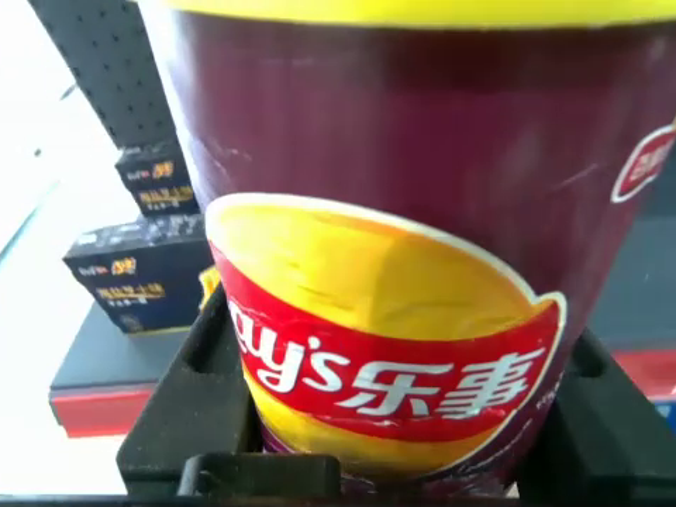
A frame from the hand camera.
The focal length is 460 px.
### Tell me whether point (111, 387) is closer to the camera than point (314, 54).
no

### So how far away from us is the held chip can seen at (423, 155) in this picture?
approx. 42 mm

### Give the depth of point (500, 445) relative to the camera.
approx. 72 mm

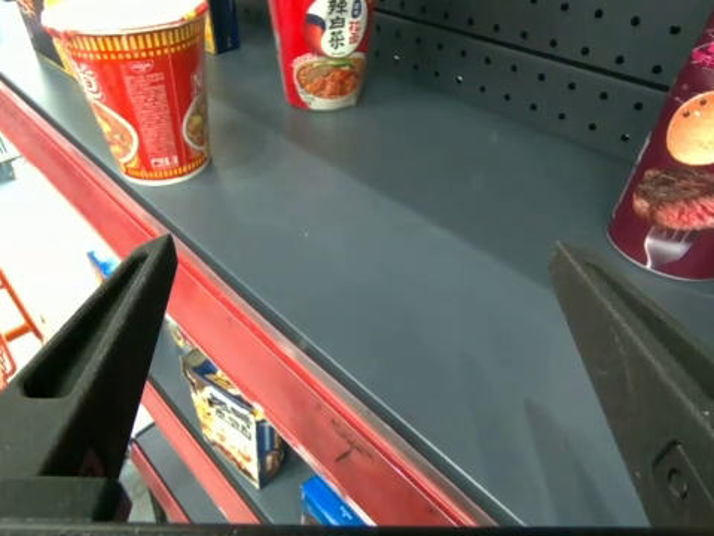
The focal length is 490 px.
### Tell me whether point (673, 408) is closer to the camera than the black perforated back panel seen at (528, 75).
yes

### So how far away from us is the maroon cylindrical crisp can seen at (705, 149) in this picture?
approx. 264 mm

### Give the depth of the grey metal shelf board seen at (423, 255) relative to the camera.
approx. 317 mm

